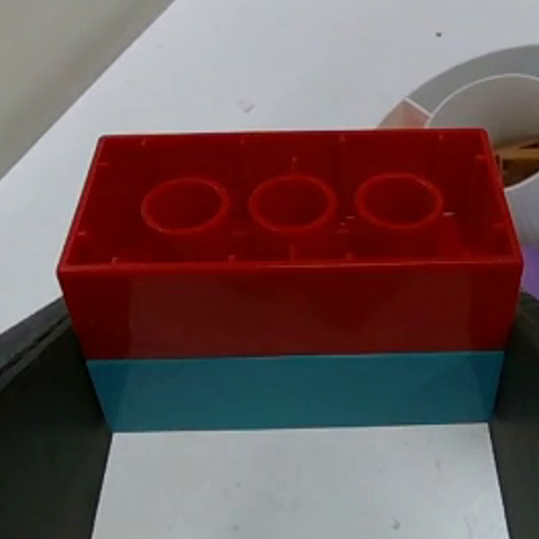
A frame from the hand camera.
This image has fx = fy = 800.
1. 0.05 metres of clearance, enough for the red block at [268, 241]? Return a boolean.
True
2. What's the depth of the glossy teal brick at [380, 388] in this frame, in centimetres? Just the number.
12.4
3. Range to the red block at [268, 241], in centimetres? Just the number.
11.3
